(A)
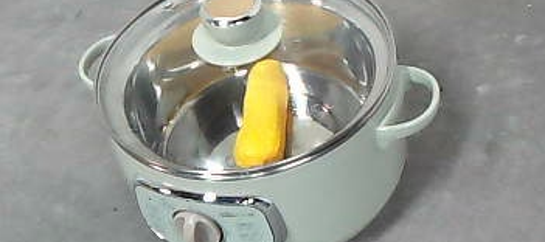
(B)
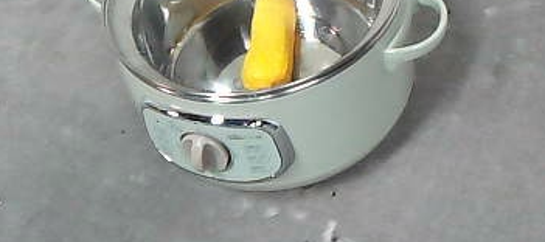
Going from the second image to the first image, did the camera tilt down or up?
up
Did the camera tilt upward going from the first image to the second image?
no
